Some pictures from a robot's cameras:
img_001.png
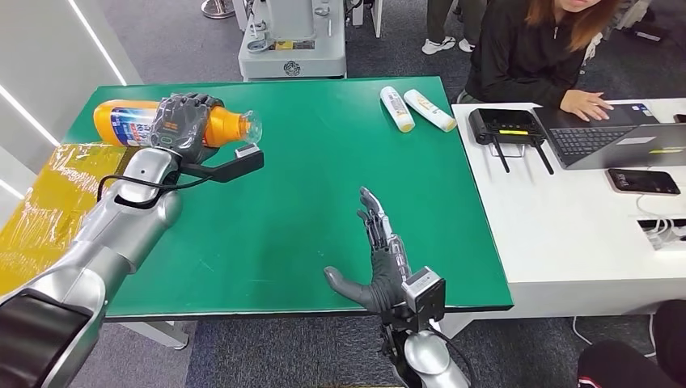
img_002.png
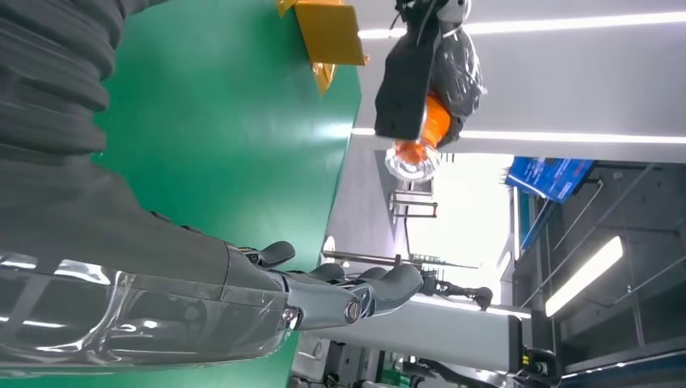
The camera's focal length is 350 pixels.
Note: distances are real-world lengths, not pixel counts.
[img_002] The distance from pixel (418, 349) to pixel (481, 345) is 0.8 ft.
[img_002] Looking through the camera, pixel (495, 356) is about 4.1 ft away.
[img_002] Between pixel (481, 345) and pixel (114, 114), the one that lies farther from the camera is pixel (481, 345).
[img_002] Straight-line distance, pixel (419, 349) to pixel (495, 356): 0.9 ft.
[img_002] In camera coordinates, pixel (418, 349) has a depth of 4.3 ft.
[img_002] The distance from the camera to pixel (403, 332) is 4.4 ft.
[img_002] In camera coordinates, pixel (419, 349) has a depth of 4.3 ft.
